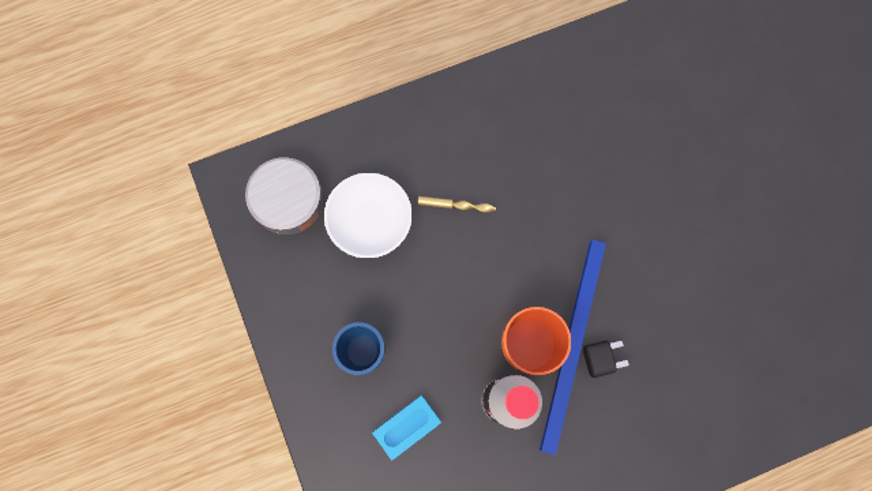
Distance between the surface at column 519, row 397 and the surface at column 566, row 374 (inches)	6
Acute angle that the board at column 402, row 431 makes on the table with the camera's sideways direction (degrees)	37
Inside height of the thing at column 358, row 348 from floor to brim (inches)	2
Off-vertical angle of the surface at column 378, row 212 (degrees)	90
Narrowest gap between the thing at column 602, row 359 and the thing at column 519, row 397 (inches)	3
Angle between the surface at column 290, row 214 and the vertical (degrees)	89
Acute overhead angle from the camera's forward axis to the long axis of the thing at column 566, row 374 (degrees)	12
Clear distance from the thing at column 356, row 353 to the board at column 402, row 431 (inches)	2
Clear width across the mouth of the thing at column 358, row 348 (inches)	2
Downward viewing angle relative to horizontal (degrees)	79
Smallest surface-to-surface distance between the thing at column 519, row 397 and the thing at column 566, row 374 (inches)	1
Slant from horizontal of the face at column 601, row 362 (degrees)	2
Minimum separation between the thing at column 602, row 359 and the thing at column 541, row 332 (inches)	1
